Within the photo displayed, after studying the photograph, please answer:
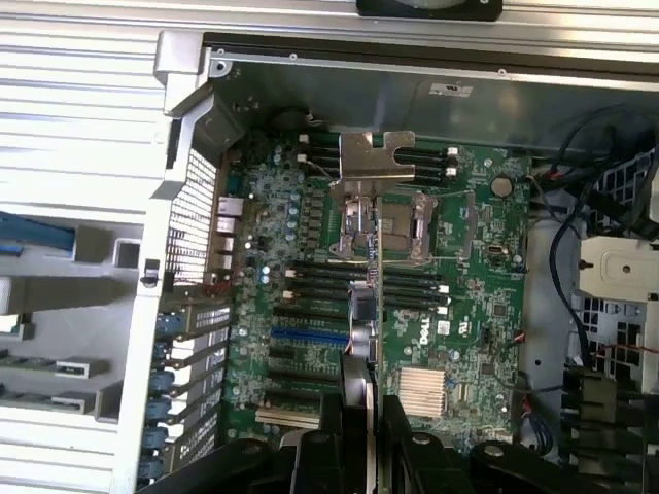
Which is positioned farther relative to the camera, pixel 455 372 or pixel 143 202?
pixel 143 202

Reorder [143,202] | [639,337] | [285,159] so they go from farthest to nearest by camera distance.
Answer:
[143,202] > [285,159] > [639,337]

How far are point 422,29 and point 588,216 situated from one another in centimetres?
26.4

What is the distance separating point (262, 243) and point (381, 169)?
11.31 inches

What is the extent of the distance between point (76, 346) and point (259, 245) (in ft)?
0.759

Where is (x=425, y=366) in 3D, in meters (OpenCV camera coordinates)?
(0.093, 0.111, 0.389)

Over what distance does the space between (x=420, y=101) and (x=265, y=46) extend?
0.130 m

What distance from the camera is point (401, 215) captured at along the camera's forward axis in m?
0.403

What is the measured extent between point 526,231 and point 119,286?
42.6 cm

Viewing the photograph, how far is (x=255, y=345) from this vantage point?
15.96 inches

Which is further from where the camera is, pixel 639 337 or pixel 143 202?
pixel 143 202

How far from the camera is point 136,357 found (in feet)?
0.839

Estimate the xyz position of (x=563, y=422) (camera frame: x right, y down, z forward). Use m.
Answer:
(0.194, 0.141, 0.331)

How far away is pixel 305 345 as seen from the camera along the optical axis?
15.78 inches

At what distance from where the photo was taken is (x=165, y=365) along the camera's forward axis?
29.1 cm

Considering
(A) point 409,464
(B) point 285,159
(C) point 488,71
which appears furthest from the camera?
(B) point 285,159

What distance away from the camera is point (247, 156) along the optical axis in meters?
0.421

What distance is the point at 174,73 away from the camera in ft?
0.902

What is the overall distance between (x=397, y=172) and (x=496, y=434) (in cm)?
34.4

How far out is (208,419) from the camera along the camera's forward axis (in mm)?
366

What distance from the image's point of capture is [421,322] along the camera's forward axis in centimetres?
39.3

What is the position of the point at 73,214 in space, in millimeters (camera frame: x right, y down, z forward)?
(-289, -42, 454)
